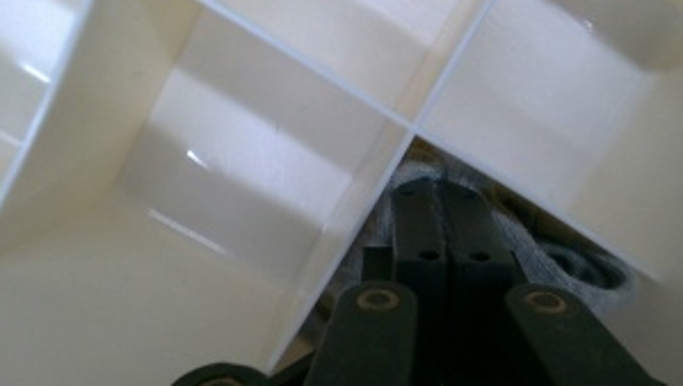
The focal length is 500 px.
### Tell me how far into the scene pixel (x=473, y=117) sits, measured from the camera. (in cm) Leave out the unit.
13.2

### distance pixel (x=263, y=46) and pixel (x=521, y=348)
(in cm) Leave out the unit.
9.9

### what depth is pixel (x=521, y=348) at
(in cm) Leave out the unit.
6.1

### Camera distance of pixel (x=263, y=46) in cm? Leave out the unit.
13.0

